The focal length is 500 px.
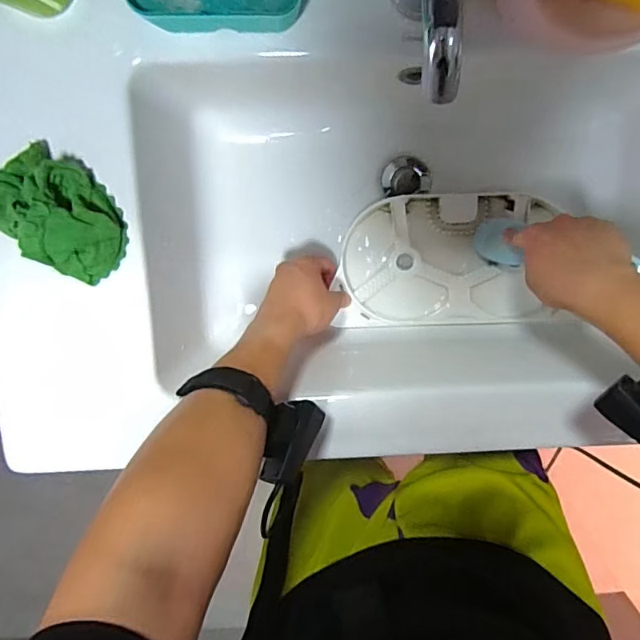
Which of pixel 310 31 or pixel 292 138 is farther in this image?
pixel 292 138

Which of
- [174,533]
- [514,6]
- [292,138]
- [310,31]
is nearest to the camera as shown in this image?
[174,533]

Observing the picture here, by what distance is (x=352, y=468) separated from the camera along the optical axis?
0.767m

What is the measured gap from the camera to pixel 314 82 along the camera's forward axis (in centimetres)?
56.3

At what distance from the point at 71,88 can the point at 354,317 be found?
1.147ft

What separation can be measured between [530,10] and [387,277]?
11.74 inches

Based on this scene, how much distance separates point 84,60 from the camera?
17.24 inches

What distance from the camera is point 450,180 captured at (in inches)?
22.33

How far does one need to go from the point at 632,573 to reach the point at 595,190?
4.172 feet

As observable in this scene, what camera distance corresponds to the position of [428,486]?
1.945 feet

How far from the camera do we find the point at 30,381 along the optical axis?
0.526m

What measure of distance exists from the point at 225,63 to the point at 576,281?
40.3cm

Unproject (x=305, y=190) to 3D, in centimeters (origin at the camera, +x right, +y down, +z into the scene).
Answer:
(-1.4, -16.3, 61.8)

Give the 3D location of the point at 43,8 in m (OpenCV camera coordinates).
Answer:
(-0.222, -0.258, 0.421)

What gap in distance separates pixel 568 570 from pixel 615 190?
0.403 meters

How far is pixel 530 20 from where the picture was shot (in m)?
0.390

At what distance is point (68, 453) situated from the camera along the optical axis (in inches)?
21.68

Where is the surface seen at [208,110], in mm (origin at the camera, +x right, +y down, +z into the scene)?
(-113, -223, 526)

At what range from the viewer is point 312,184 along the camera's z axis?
618mm

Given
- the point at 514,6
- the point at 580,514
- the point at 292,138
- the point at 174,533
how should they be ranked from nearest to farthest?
the point at 174,533, the point at 514,6, the point at 292,138, the point at 580,514

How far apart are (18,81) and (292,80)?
0.852 feet

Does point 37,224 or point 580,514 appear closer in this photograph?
point 37,224

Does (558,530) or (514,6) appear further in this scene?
(558,530)
